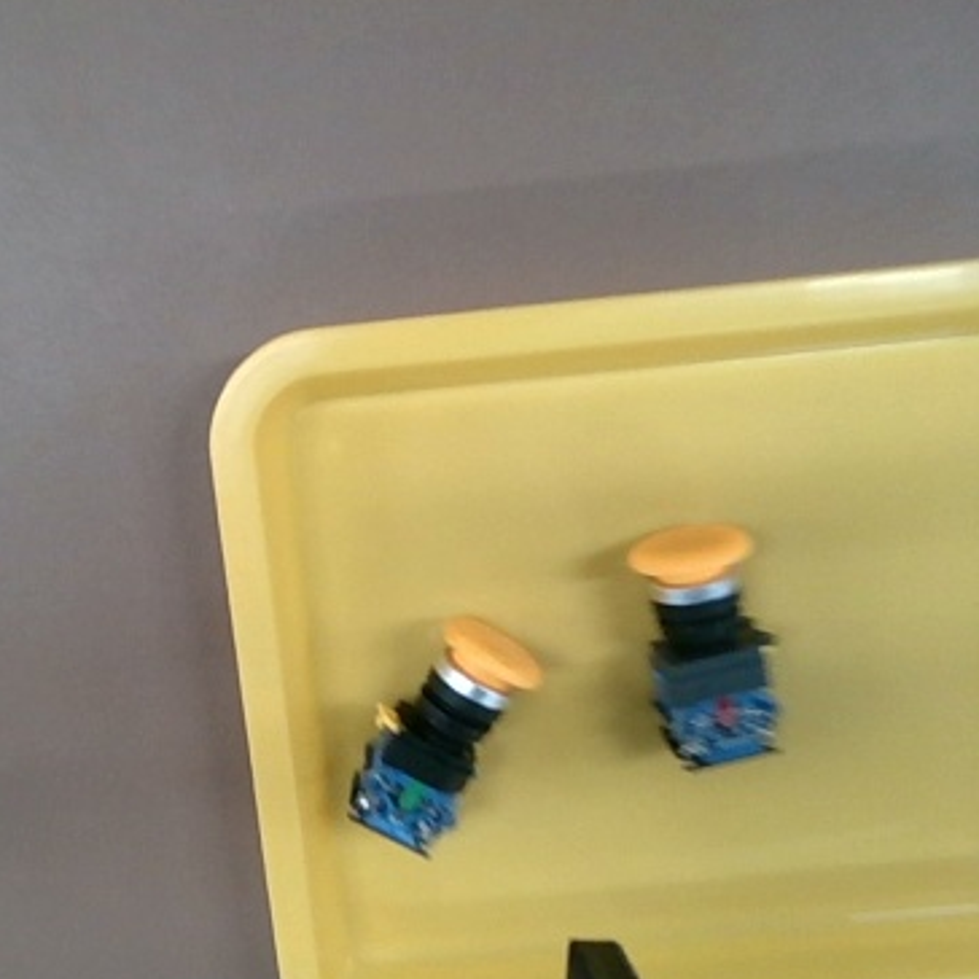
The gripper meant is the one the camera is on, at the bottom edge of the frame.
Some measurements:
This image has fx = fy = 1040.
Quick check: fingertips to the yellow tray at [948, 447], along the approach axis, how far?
Approx. 20.3 centimeters.
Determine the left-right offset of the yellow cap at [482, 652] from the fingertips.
It's 6.0 centimeters to the right.
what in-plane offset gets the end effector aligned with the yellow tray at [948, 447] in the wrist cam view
22.2 centimeters to the right and 8.5 centimeters up, roughly.
